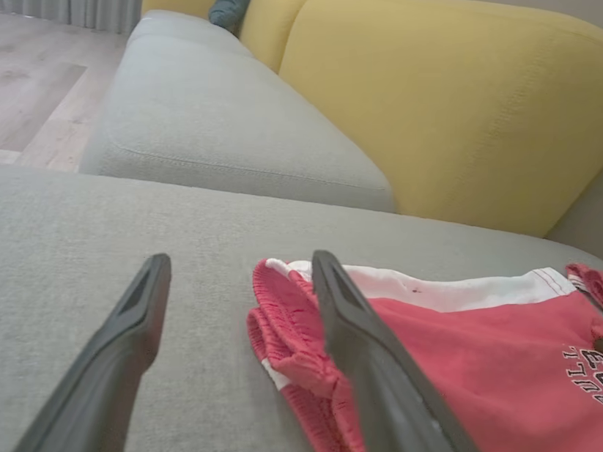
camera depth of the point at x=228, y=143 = 59.0 cm.
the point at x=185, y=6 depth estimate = 240.2 cm.
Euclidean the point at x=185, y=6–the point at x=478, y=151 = 249.9 cm.
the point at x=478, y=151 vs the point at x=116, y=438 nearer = The point at x=116, y=438.
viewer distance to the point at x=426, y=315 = 27.2 cm.
